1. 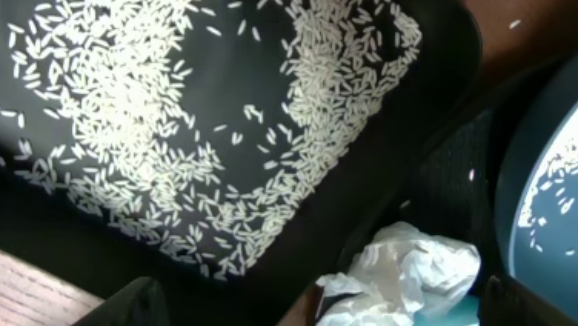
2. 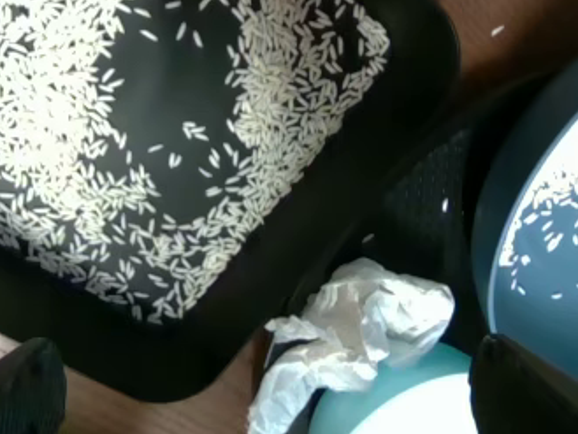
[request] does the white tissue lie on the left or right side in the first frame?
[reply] right
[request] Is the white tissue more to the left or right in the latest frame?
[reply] right
